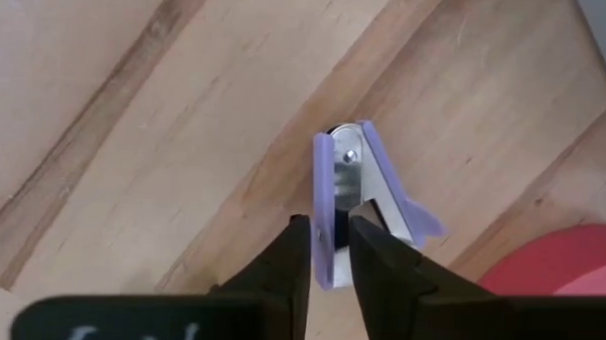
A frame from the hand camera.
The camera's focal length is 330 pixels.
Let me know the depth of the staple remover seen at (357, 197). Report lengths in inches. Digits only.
4.1
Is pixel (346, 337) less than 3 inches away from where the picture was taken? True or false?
False.
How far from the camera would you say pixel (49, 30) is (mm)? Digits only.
93
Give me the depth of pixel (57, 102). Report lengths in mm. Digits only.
99
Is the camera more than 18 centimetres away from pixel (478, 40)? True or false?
False.
